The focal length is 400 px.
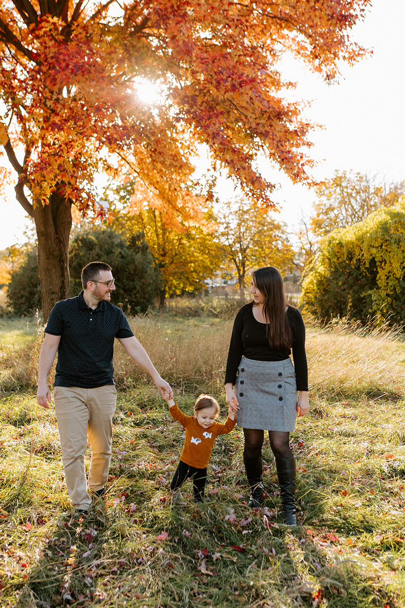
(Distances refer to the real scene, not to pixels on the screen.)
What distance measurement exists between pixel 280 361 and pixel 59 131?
181 inches

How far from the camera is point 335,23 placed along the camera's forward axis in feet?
17.9

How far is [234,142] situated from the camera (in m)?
6.44

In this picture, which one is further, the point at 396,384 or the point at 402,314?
the point at 402,314

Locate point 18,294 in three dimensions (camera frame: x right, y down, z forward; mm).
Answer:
(-6604, -350, 14445)

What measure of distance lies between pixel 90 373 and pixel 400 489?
8.50 ft

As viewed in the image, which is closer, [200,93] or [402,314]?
[200,93]

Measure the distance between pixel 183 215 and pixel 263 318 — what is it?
20.1 ft

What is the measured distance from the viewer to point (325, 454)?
389cm

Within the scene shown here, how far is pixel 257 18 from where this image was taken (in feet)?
20.5

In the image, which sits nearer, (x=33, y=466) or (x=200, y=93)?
(x=33, y=466)

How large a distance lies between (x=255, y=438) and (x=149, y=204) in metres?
7.70

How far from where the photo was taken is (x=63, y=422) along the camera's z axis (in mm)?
2787

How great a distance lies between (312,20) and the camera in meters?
5.73

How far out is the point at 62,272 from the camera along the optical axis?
7.13 metres

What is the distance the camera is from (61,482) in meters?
3.26

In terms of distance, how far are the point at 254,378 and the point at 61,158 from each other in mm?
4350

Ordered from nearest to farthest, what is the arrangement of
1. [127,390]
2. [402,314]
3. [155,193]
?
[127,390] < [155,193] < [402,314]

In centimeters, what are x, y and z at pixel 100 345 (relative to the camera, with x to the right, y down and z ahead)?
(-74, 30, 290)

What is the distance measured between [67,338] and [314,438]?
2.83m

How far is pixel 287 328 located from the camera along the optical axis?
2857 millimetres

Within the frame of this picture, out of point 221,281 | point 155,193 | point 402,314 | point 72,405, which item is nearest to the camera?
point 72,405

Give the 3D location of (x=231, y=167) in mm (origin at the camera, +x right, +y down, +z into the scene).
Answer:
(437, -2084, 6145)
